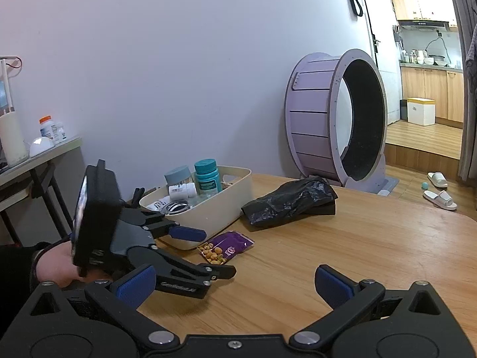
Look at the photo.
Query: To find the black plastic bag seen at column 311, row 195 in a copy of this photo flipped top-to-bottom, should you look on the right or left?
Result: Right
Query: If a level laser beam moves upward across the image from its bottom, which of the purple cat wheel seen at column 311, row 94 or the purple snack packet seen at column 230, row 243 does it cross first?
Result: The purple snack packet
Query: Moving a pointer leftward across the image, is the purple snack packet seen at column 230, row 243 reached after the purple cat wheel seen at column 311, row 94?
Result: Yes
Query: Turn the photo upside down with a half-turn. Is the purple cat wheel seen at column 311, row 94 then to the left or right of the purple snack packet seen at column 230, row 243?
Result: Left
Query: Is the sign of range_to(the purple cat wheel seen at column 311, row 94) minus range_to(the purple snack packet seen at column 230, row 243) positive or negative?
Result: Positive
